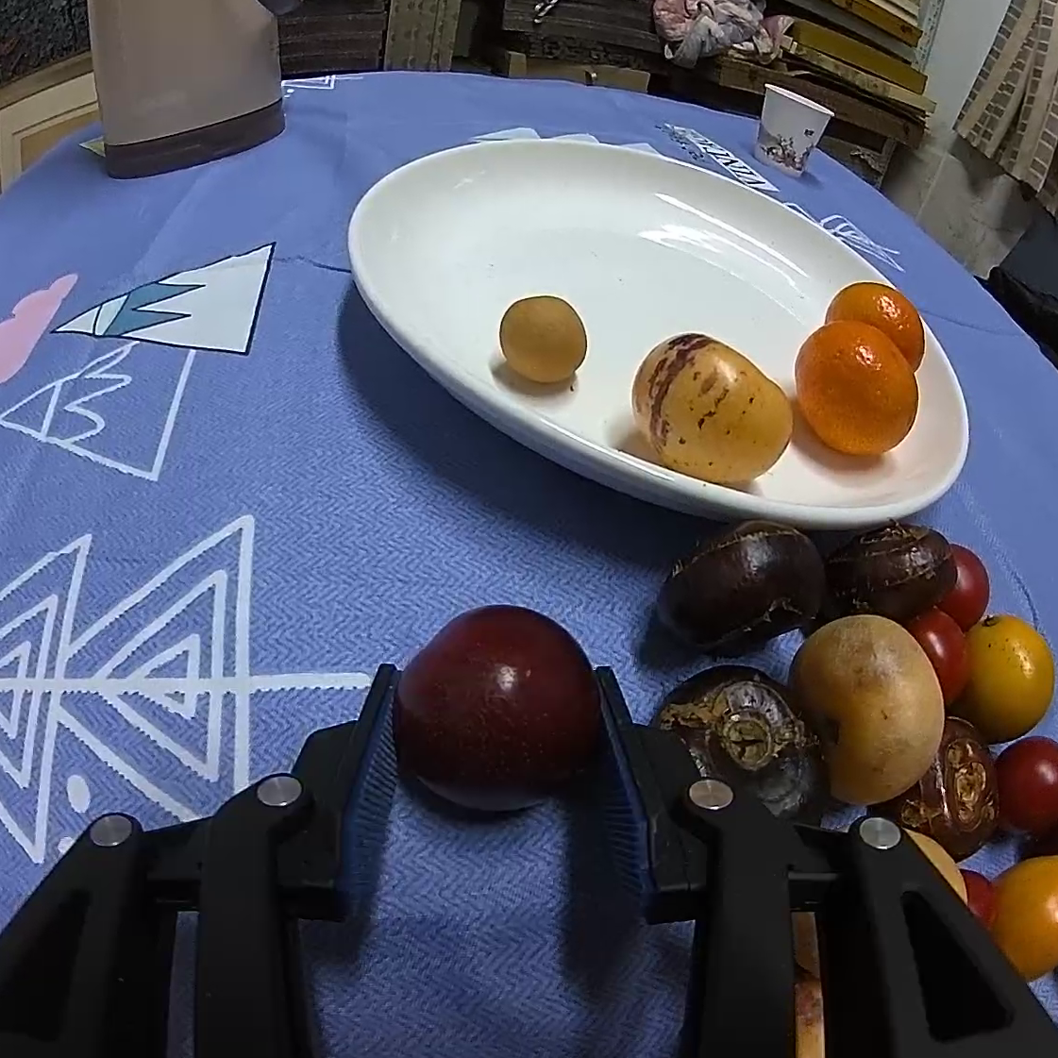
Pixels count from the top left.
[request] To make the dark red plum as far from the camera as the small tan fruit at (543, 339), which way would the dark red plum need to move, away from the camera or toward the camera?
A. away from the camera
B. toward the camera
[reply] A. away from the camera
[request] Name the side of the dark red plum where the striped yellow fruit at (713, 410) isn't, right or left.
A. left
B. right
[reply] A. left
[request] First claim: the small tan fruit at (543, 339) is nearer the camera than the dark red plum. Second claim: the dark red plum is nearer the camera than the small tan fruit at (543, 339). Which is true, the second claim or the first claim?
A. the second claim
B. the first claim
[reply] A. the second claim
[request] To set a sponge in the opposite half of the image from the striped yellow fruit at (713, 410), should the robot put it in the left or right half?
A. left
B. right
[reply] A. left
